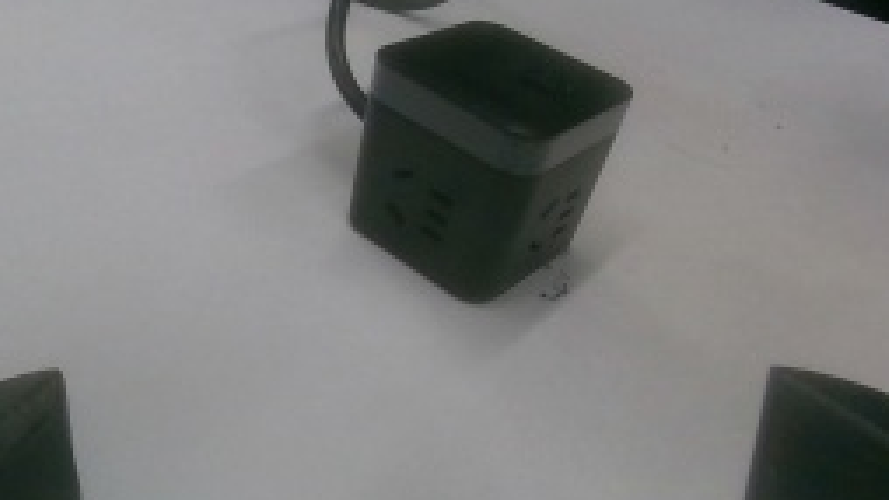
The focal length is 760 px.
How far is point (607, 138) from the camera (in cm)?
22.1
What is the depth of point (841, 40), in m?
0.46
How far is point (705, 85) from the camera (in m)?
0.38
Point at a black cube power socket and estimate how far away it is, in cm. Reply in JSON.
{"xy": [491, 113], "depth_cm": 19.5}
